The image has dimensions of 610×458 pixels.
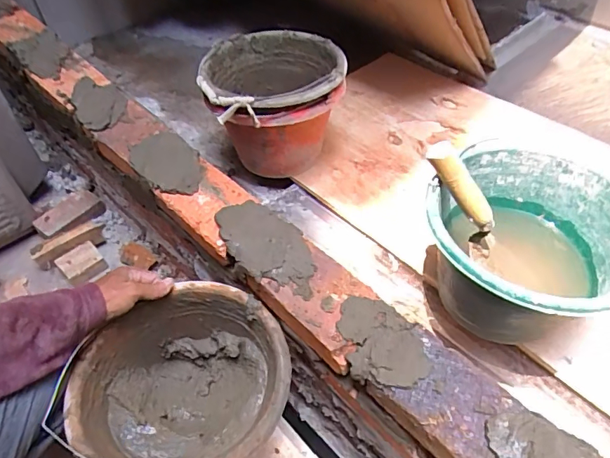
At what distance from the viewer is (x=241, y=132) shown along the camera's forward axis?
29.58 inches

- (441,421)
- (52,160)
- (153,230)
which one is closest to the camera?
(441,421)

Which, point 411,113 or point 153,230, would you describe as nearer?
point 153,230

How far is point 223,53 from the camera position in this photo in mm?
789

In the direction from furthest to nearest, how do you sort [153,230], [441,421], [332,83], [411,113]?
[411,113] → [153,230] → [332,83] → [441,421]

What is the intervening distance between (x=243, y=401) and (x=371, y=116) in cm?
64.3

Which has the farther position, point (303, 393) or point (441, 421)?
point (303, 393)

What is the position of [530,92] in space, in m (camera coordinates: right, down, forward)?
(0.558, -0.338, 1.125)

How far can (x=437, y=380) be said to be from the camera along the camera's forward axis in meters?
0.502

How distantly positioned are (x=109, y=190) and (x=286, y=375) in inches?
23.05

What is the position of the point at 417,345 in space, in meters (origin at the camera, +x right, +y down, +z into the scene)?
(0.130, 0.136, 0.528)

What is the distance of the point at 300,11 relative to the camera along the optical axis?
3.744ft

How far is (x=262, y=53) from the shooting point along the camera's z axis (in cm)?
82.6

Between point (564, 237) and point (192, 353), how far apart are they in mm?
570

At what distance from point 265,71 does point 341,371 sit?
1.874 feet

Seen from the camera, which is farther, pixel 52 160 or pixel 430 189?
pixel 52 160

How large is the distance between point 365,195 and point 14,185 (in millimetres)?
650

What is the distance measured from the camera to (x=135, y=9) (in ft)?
3.774

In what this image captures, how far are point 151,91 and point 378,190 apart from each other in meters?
0.578

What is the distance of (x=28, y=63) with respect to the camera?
2.720 ft

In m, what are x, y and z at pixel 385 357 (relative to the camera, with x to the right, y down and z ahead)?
(0.094, 0.149, 0.527)

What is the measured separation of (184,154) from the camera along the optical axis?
28.30 inches

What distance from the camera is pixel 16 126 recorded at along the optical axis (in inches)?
33.25
